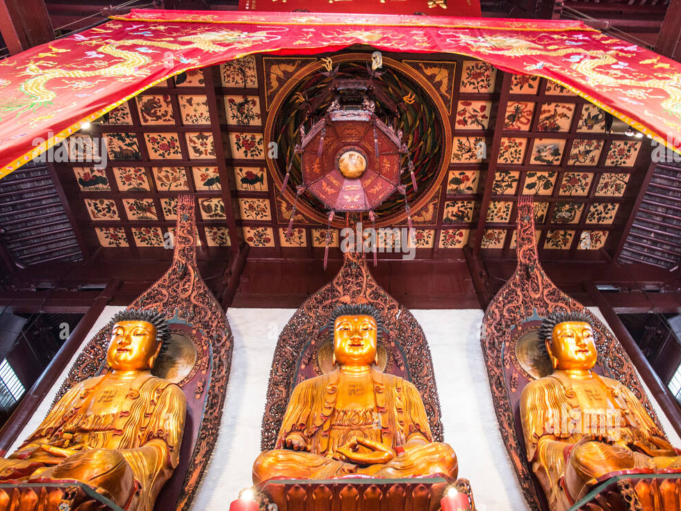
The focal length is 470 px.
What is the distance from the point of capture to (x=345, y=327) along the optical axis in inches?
203

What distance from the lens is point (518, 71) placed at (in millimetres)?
3993

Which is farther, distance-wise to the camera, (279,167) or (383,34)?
(279,167)

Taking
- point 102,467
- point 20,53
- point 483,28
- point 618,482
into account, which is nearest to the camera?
point 618,482

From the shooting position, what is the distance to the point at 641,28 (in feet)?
20.5

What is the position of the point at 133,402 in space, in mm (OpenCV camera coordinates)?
(-1964, 1409, 4623)

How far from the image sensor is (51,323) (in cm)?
918

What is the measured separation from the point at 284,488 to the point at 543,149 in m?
6.12

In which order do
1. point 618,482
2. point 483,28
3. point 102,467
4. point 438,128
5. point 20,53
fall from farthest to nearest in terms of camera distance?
1. point 438,128
2. point 483,28
3. point 20,53
4. point 102,467
5. point 618,482

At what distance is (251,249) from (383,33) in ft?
13.0

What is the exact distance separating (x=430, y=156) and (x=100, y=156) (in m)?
4.82

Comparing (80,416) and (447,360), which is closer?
(80,416)

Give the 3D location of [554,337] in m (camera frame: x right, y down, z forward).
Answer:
(2.36, 0.90, 4.98)

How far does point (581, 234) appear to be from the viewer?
7402mm

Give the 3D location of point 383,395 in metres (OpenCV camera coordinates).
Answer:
(0.44, 1.41, 4.65)

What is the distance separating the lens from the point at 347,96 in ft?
21.2

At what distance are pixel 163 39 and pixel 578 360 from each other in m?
5.20

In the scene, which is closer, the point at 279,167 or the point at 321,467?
the point at 321,467

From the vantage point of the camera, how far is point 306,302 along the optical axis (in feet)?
19.3

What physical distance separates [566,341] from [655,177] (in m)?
3.87

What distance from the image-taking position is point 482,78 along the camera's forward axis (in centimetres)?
659

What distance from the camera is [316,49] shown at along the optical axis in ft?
14.6

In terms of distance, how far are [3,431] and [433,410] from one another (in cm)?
454
